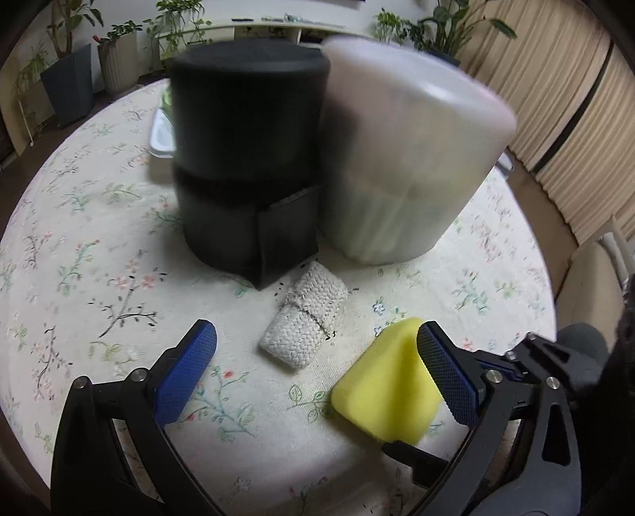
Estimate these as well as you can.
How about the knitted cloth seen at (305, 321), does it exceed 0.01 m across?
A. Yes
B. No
A

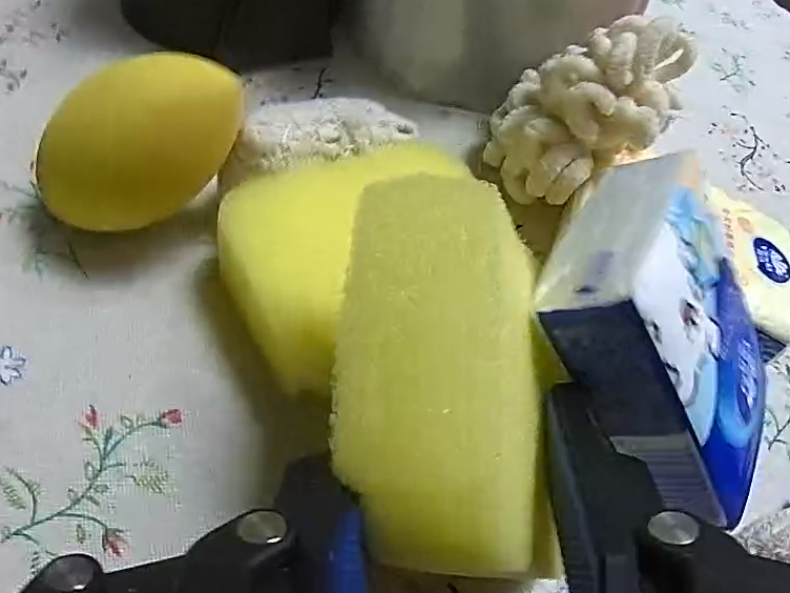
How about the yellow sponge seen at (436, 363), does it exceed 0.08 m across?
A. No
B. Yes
A

